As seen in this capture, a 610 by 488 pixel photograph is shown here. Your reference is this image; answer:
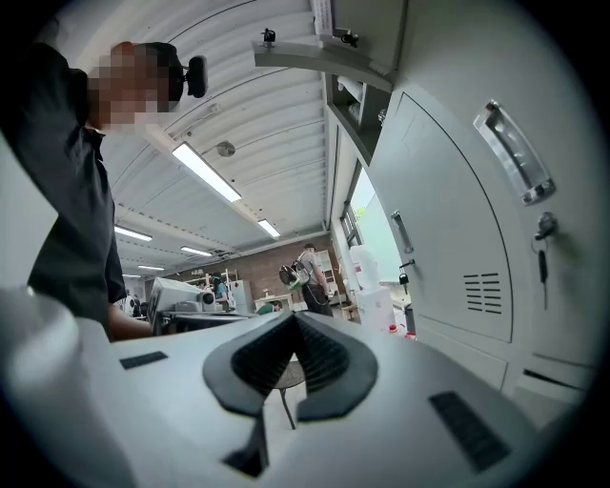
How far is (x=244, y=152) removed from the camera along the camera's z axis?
1.736m

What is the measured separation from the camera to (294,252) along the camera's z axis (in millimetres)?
4943

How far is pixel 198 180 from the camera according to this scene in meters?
1.512

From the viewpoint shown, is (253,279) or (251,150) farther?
(253,279)

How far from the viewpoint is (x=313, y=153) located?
203.8 centimetres

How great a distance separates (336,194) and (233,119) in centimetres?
220.8

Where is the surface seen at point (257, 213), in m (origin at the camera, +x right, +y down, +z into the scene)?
(-0.973, -0.757, 3.343)

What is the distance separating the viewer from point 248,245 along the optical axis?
4.890 meters

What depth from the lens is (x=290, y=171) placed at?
7.576 ft

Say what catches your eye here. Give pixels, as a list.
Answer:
- closed door (448, 249)

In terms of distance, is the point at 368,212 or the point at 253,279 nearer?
the point at 368,212

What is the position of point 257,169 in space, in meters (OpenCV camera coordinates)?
(-0.641, -1.191, 2.086)

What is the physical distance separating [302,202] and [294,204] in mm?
188

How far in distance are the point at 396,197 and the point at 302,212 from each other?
3.611 meters

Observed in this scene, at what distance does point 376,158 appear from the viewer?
338mm

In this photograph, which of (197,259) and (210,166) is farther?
(197,259)

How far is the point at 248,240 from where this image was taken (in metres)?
4.817

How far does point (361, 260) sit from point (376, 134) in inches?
47.92
